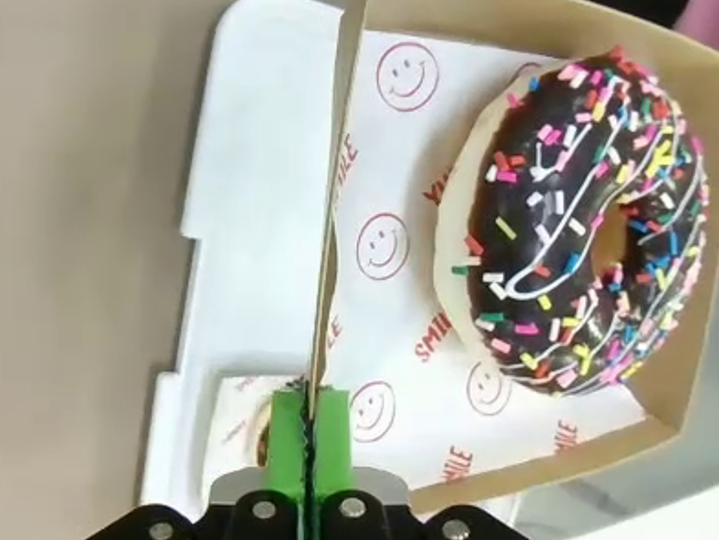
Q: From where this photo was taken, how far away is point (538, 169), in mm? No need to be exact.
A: About 158 mm.
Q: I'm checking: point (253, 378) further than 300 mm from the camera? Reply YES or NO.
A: YES.
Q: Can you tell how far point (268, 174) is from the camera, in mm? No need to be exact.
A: About 475 mm.
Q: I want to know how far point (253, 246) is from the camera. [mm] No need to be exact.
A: About 481 mm.
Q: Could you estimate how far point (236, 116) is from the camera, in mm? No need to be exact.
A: About 449 mm.
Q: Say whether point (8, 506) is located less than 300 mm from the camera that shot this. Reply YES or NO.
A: NO.
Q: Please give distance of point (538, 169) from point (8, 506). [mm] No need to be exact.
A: About 446 mm.
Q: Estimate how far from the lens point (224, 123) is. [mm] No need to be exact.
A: About 430 mm.
